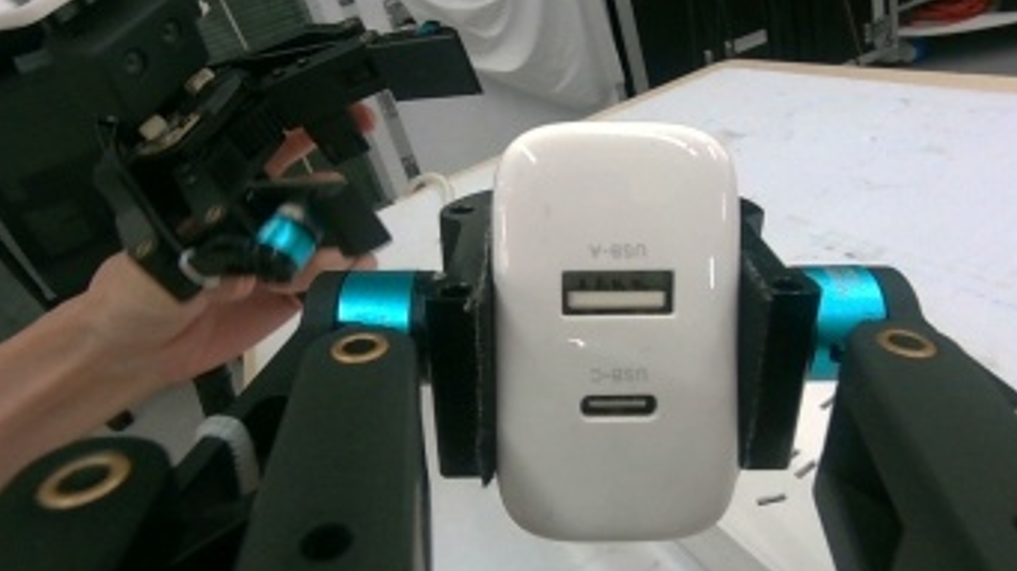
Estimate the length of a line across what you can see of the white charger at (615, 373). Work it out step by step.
True size ≈ 6.1 cm
Edge pixels: (615, 123), (615, 539)
Size in the image = 539 - 123 = 416 px
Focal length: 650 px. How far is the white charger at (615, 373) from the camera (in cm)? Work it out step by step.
Depth = focal length × true size / size in the image = 650 × 6.1 / 416 = 9.5 cm
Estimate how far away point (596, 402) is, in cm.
9.5
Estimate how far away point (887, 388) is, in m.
0.068
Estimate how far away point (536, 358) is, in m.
0.095
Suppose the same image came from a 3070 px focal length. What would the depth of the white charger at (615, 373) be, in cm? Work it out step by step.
Depth = focal length × true size / size in the image = 3070 × 6.1 / 416 = 45.0 cm
